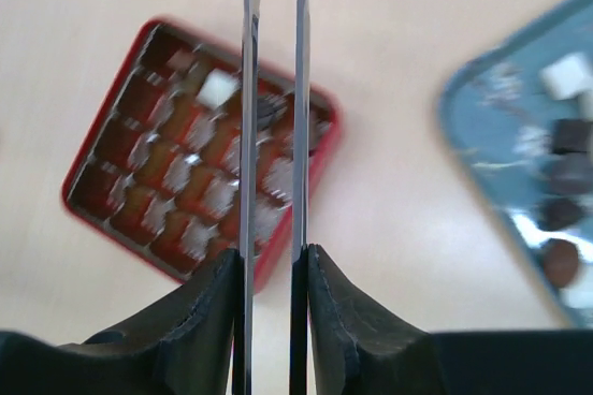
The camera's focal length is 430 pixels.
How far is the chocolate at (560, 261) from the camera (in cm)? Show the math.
True span: about 3.6 cm
Edges: (560, 239), (560, 289)
Apparent span = 289 - 239 = 50 px
Depth = focal length * true span / apparent span = 430 * 3.6 / 50 = 31.0 cm
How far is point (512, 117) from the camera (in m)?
0.33
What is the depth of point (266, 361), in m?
0.37
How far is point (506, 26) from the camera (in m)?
0.34
